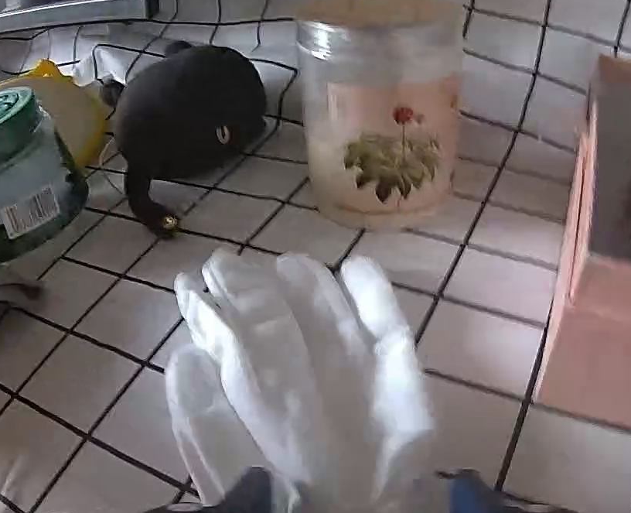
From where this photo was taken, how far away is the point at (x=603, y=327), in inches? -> 6.1 inches.
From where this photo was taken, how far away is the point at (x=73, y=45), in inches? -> 17.6 inches.
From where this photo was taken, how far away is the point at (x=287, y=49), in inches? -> 14.2 inches.
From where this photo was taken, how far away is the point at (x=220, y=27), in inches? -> 15.8 inches.
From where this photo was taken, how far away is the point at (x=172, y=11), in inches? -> 16.7 inches.
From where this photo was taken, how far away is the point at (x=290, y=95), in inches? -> 13.9 inches.
